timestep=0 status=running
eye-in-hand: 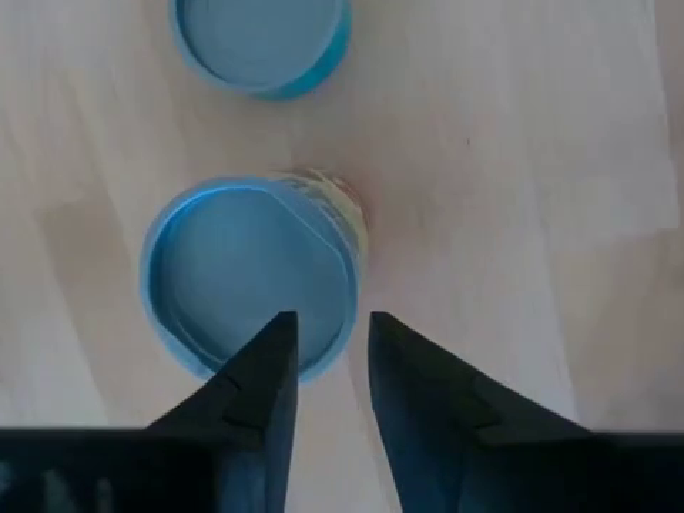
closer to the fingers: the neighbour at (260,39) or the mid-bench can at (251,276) That would be the mid-bench can.
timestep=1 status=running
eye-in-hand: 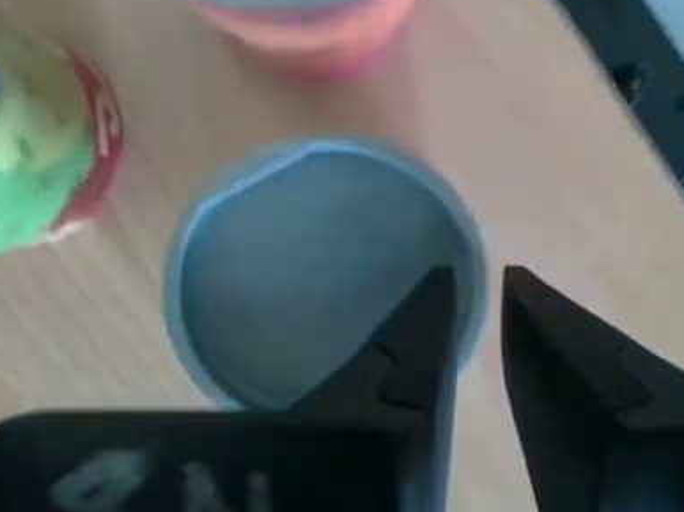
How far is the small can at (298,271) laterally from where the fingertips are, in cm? 3.4 centimeters to the left, approximately.
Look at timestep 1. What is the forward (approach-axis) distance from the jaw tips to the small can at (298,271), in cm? About 1.2 centimeters along the axis.
